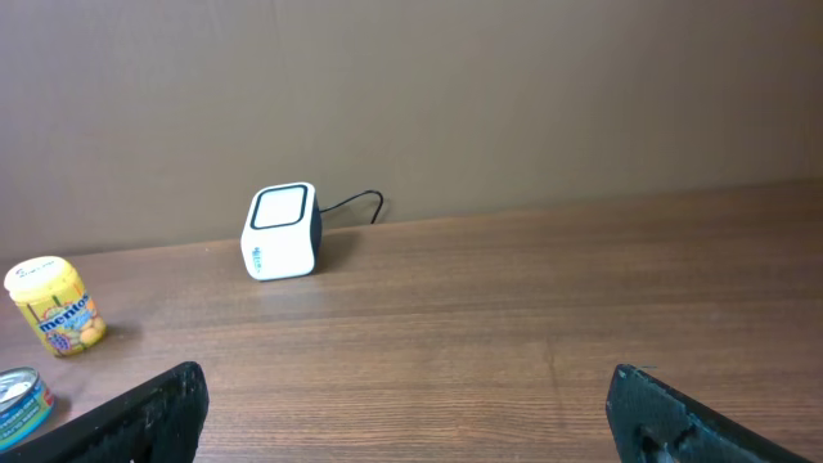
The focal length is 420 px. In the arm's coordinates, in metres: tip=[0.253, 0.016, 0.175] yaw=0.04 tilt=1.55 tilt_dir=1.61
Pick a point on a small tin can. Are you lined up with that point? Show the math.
Small tin can: at (27, 399)
Going straight down, the gripper lands: below the image
Offset right in the image ≈ -0.350 m
Offset up in the image ≈ 0.182 m
Image right, in the arm's axes = (cos(yaw), sin(yaw)) = (cos(0.04), sin(0.04)) = (0.999, 0.040)
Image up, in the arm's axes = (-sin(yaw), cos(yaw)) = (-0.040, 0.999)
Move = offset right × image right + offset up × image up = -0.350 × (0.999, 0.040) + 0.182 × (-0.040, 0.999) = (-0.357, 0.168) m
Target = tip + move = (0.253, 0.016) + (-0.357, 0.168) = (-0.104, 0.184) m
Length of the move = √((-0.357)² + 0.168²) = 0.395 m
Lined up (within 0.02 m)? 0.395 ≥ 0.02, so no
